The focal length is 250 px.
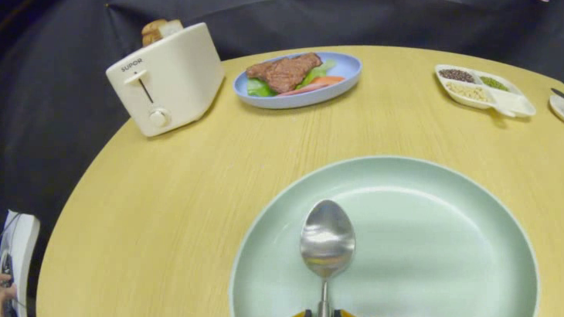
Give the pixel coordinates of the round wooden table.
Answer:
(156, 232)

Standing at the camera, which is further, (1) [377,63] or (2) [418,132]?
(1) [377,63]

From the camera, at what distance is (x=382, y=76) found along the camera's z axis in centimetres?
39.5

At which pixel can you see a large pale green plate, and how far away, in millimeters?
[450,248], 136 millimeters

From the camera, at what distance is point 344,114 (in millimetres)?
309

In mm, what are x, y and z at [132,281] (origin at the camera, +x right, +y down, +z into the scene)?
(-155, 120, 180)

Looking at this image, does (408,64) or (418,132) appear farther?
(408,64)

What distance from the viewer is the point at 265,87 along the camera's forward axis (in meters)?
0.391

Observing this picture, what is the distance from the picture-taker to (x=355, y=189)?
194mm

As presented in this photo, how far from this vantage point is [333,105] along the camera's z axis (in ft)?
1.088

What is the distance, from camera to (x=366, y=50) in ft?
1.757

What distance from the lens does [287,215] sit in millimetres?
180

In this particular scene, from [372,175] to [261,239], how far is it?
0.106 m

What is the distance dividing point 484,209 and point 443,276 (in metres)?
0.070

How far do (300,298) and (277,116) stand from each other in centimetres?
26.1

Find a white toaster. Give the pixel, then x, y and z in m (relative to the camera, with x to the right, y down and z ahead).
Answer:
(168, 82), at (-0.157, -0.125, 0.296)

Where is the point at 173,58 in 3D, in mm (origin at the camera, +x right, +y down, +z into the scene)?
(-147, -157, 276)

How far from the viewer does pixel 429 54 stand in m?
0.486

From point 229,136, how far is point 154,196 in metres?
0.129

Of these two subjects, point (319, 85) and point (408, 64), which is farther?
point (408, 64)

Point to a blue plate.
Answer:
(351, 74)
